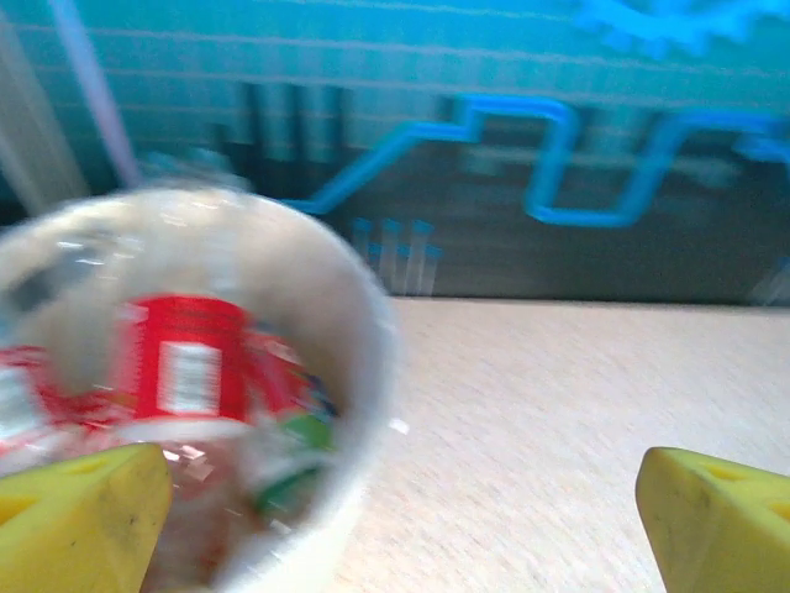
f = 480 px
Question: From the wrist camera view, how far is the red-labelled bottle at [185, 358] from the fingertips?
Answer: 0.18 m

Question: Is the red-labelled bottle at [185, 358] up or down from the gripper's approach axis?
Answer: down

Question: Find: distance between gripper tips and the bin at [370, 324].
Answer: 0.20 m

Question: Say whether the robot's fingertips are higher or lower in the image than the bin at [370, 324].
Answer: lower

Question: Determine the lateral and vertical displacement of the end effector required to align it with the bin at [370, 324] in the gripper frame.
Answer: left by 0.02 m, down by 0.07 m

